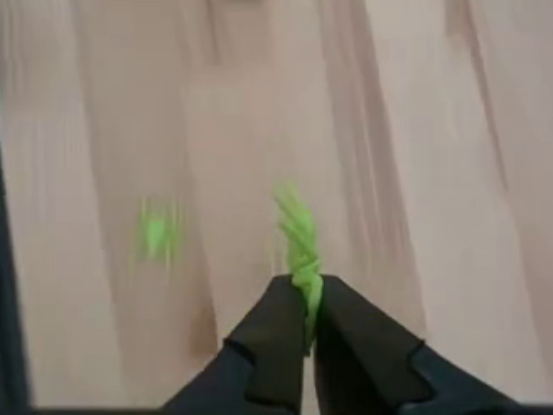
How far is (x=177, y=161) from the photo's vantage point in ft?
0.840

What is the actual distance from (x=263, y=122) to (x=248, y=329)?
0.609 feet

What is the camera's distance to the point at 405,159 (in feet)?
0.832

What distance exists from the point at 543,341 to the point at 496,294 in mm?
29

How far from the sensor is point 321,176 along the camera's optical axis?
25.4cm

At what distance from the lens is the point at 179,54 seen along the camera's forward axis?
25.9 cm

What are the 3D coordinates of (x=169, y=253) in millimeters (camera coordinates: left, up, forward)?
(50, -22, 253)

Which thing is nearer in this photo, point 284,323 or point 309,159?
point 284,323

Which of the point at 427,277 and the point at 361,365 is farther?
the point at 427,277

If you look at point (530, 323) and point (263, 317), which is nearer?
point (263, 317)

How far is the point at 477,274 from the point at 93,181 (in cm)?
18.3

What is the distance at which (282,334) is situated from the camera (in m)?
0.078

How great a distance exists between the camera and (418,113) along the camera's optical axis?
255 mm

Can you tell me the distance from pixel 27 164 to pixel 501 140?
0.223m

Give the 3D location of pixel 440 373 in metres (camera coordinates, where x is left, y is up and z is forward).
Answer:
(-0.020, -0.020, 0.067)

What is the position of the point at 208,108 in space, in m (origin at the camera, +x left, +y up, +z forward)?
(0.033, 0.047, 0.257)

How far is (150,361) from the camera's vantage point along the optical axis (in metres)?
0.250

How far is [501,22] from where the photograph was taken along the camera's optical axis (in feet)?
0.842

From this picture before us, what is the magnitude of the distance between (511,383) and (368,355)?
0.205 m

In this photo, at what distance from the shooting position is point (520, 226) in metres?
0.250
